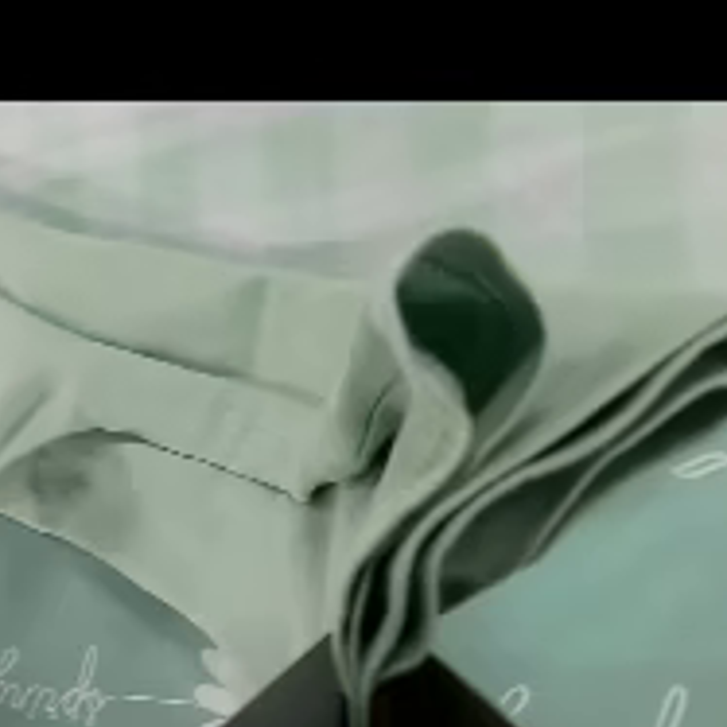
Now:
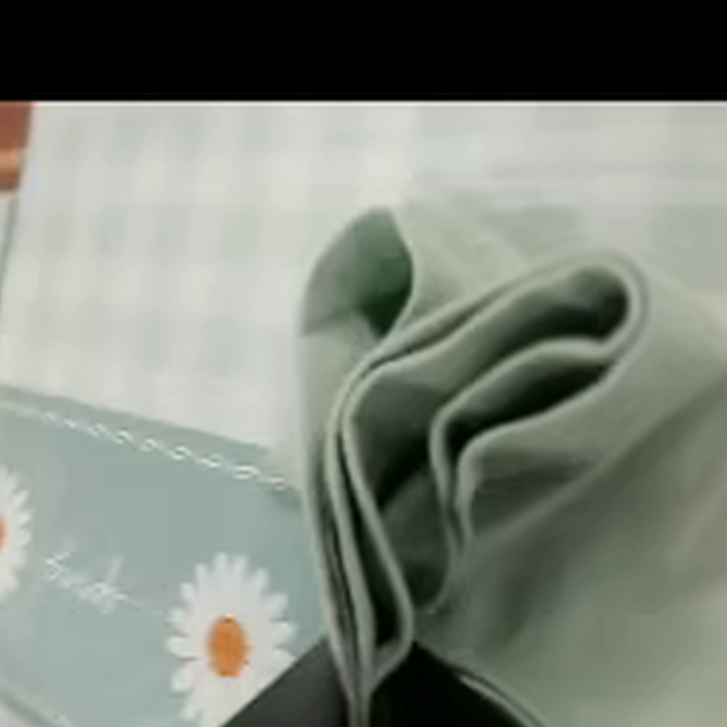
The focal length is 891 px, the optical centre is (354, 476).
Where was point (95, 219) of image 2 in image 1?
out of view
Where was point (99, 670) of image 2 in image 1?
out of view
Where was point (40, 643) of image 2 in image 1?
out of view
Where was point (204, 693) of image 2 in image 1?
out of view
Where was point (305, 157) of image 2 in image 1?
out of view
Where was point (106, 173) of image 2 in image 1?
out of view
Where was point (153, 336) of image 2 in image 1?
out of view
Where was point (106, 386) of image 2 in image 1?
out of view
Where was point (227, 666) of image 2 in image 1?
out of view
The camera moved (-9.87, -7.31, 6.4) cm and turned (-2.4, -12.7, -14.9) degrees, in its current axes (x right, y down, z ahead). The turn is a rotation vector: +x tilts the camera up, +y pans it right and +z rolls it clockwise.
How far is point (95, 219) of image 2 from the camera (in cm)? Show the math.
Match in image 1: out of view, so can't triangulate
Estimated depth ≈ 72.3 cm
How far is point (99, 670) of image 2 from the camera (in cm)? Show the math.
Match in image 1: out of view, so can't triangulate
Estimated depth ≈ 67.5 cm
